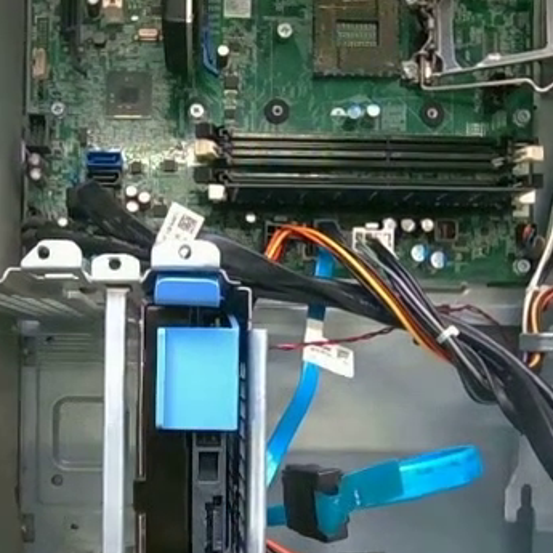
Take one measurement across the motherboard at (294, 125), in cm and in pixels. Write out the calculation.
Real span ≈ 24.2 cm
Endpoints: (26, 125), (534, 125)
Span in the image = 534 - 26 = 508 px
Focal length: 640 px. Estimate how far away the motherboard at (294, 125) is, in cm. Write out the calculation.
Depth = focal length × real span / span in the image = 640 × 24.2 / 508 = 30.5 cm
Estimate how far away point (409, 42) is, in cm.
30.4
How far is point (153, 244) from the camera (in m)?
0.240
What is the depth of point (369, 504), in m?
0.199
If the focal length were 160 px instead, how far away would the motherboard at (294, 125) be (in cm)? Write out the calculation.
Depth = focal length × real span / span in the image = 160 × 24.2 / 508 = 7.6 cm
